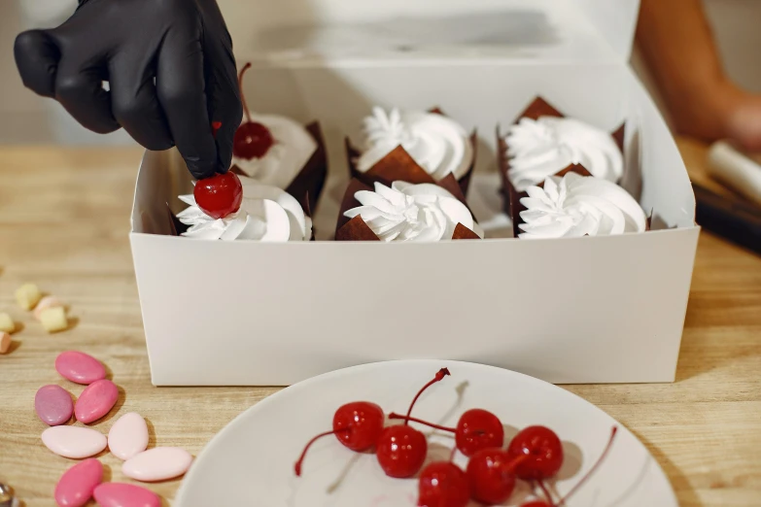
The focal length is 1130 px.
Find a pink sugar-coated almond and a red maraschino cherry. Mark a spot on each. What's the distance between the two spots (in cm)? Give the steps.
Pink sugar-coated almond: at (157, 464), depth ~ 48.9 cm
Red maraschino cherry: at (469, 430), depth ~ 48.1 cm
Gap in the image plane ~ 13.5 cm
Depth gap = 48.9 - 48.1 = 0.8 cm
Straight-line distance = sqrt(gap in the image plane**2 + depth gap**2) = sqrt(13.5**2 + 0.8**2) = 13.5 cm
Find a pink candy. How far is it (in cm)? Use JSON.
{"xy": [80, 367], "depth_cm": 54.1}
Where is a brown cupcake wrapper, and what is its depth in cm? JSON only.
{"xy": [364, 231], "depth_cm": 53.1}
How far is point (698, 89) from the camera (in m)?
0.795
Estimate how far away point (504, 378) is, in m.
0.512
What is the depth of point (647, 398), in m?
0.528
